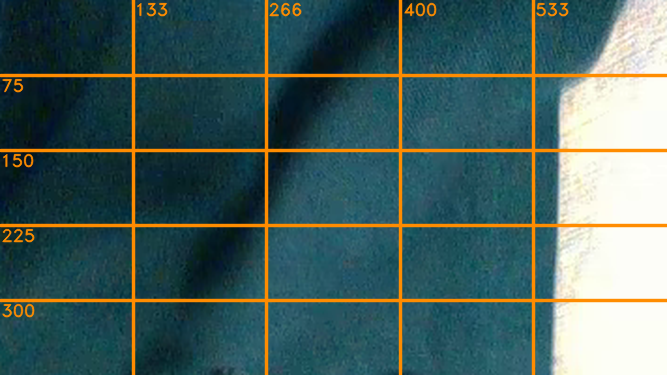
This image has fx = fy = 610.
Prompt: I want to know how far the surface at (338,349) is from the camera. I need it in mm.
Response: 178

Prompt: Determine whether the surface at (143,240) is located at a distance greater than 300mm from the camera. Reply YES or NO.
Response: NO

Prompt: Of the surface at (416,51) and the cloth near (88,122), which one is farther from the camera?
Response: cloth near (88,122)

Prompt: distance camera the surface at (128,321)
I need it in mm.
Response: 188

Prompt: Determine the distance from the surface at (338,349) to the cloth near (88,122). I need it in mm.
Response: 100

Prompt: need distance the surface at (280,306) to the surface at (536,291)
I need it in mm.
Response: 70

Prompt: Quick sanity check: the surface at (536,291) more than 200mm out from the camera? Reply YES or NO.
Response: NO

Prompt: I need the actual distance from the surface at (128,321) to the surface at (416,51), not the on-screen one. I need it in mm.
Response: 119

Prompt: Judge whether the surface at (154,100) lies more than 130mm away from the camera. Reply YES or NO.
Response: YES

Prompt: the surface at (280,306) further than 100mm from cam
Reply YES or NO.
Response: YES

